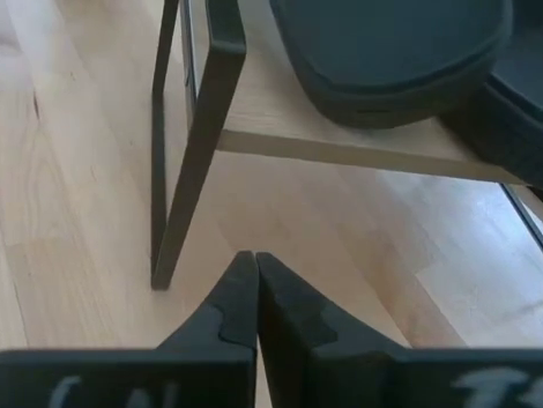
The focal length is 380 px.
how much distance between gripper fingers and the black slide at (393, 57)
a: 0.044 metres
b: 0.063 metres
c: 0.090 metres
c

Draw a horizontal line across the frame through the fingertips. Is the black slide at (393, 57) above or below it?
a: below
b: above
b

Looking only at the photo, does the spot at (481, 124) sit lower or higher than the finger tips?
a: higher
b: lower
a

